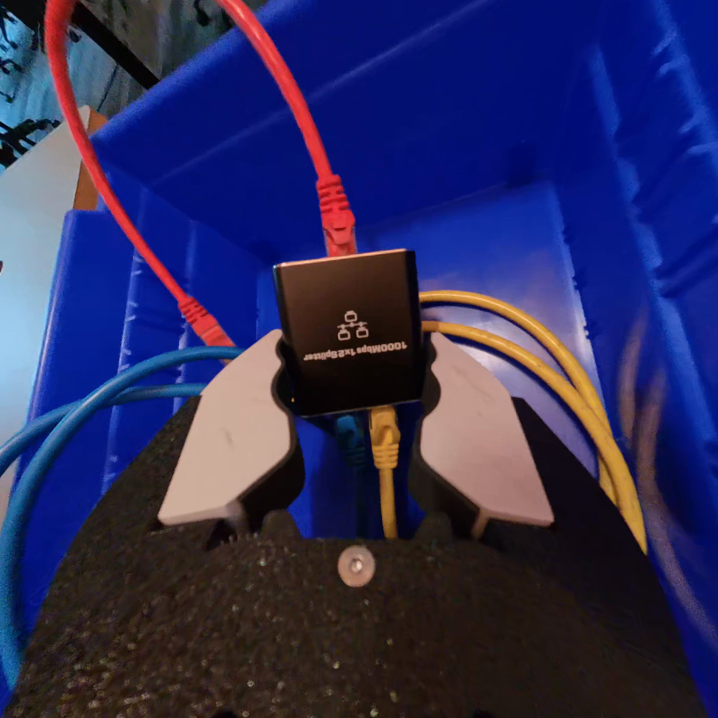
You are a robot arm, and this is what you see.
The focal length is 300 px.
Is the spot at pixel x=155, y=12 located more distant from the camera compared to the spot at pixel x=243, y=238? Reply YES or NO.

YES

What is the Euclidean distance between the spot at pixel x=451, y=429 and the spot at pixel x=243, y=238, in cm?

17.9 cm

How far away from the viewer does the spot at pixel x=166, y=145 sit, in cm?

13.4 cm

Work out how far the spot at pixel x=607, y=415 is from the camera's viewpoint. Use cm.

12.0 cm

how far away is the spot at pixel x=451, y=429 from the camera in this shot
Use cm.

7.9 cm

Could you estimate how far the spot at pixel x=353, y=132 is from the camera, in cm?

13.0 cm

